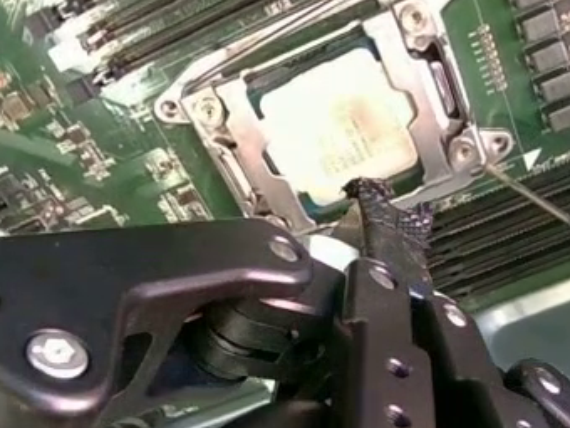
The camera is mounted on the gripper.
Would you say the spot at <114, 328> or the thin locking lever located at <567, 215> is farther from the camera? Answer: the thin locking lever located at <567, 215>
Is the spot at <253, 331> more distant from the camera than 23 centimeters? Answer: no
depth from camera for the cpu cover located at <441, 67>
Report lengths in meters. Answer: approximately 0.208 meters
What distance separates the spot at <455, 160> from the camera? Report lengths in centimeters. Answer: approximately 21.9 centimeters
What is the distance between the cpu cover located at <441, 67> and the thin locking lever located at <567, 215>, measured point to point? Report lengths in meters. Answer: approximately 0.072 meters
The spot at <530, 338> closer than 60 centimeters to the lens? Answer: yes
